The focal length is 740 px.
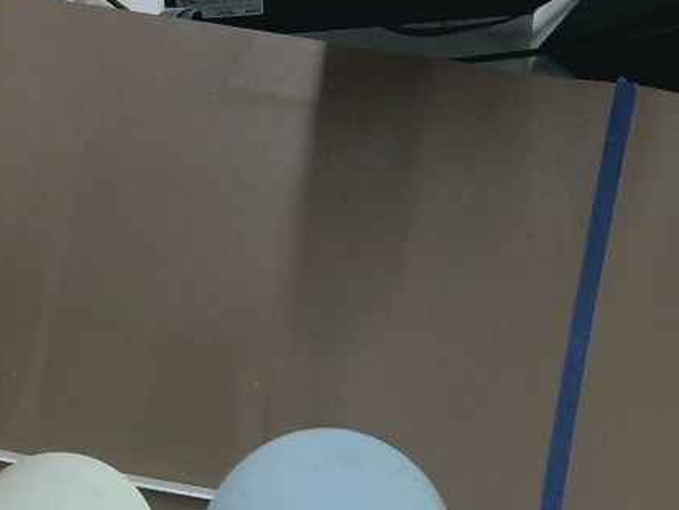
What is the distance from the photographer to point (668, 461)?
0.367 meters

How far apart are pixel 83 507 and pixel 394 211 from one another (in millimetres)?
204

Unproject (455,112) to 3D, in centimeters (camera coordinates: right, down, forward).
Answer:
(5.7, -7.1, 37.7)

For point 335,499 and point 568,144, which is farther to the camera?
point 568,144

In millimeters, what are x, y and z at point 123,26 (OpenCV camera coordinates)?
(-111, -118, 373)

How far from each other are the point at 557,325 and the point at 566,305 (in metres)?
0.011

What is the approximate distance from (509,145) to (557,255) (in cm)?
5.9

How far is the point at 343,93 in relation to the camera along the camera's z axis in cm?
37.5

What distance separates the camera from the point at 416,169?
37.3 cm

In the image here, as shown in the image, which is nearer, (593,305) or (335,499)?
(335,499)

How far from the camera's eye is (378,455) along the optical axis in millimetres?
189

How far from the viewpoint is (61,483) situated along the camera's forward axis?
243 millimetres

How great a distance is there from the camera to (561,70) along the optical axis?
1.522 feet

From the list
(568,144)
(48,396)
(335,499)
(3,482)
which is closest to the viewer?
(335,499)

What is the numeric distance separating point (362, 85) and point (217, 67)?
74 millimetres

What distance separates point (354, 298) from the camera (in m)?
0.366

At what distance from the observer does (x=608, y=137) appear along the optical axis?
378mm

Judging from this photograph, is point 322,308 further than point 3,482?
Yes

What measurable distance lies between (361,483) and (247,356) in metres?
0.194

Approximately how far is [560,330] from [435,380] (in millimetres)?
65

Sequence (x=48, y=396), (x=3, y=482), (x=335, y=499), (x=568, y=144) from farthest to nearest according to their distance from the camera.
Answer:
(x=568, y=144), (x=48, y=396), (x=3, y=482), (x=335, y=499)

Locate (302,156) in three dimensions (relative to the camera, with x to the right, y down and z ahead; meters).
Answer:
(-0.019, -0.049, 0.371)

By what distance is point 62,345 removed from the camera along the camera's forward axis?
0.356 meters
